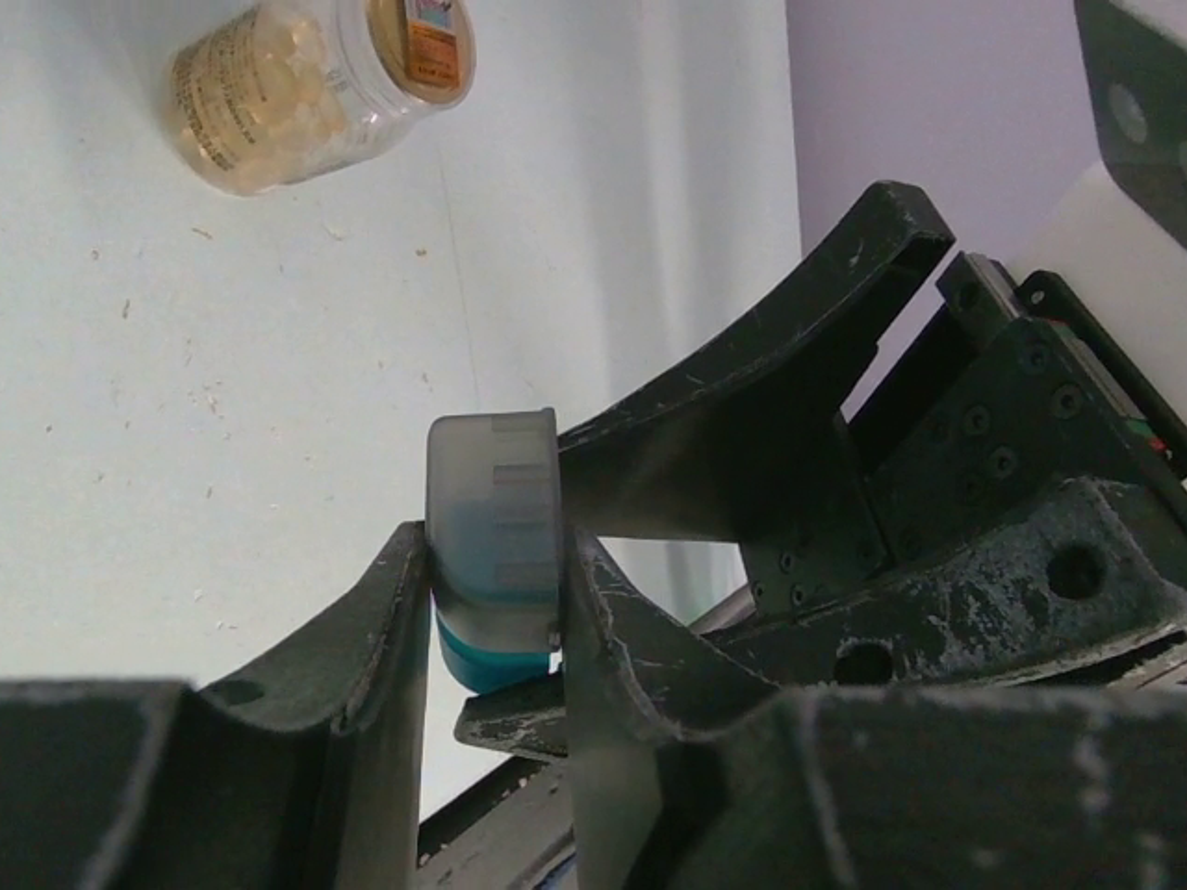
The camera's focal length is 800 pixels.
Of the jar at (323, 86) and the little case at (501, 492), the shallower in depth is the little case.
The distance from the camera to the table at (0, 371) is 21.4 cm.
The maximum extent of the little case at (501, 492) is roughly 5.2 cm.
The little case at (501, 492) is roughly 2.1 cm across.
